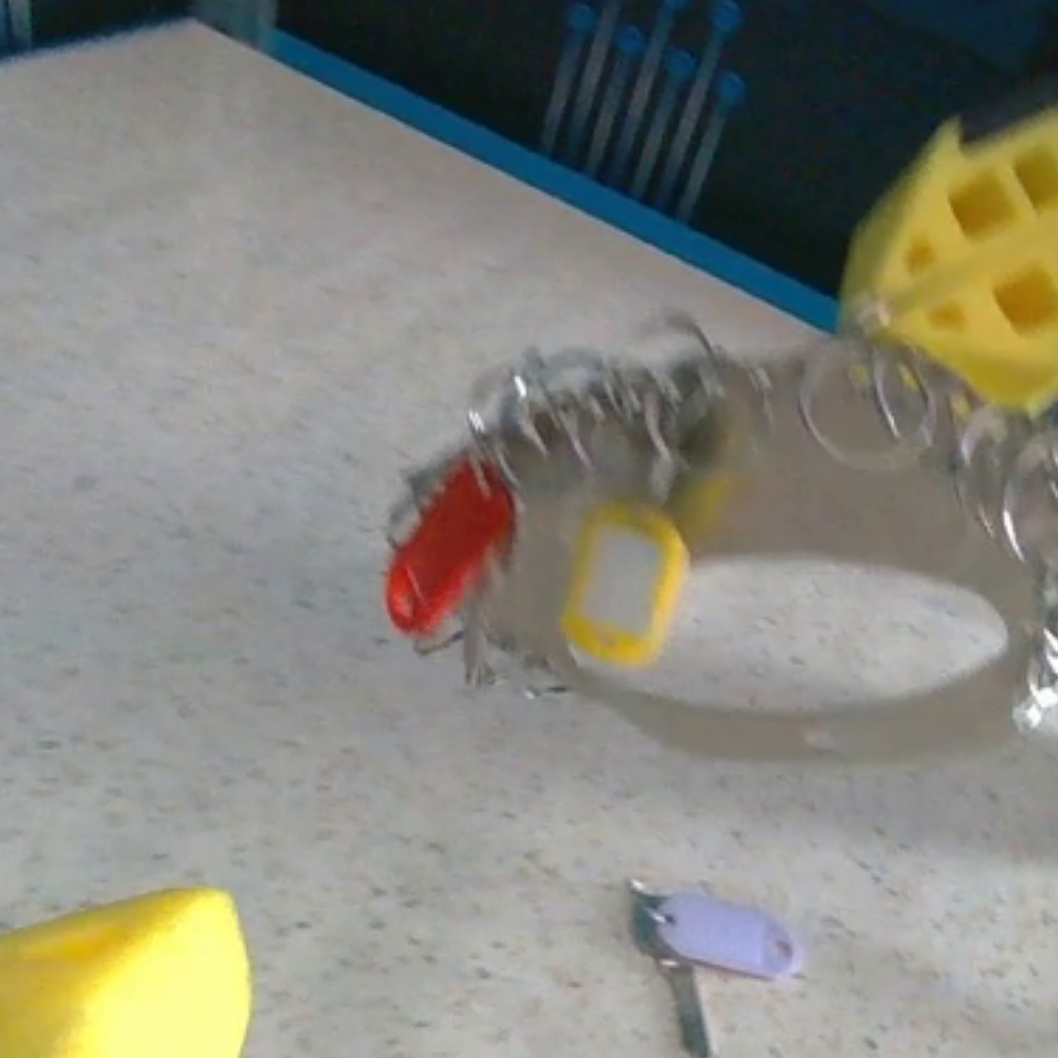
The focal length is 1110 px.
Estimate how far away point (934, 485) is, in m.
0.197
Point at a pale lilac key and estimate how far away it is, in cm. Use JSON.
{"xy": [719, 943], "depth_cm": 34.8}
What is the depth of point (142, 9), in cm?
73.0
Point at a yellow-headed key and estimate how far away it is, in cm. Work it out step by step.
Location: (620, 581)
Endpoints: (573, 574), (678, 597)
Size in pixels = √((678 − 573)² + (597 − 574)²) = 107 px
Actual size ≈ 2.1 cm
Depth = focal length × actual size / size in pixels = 1110 × 2.1 / 107 = 21.8 cm
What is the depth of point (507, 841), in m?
0.355
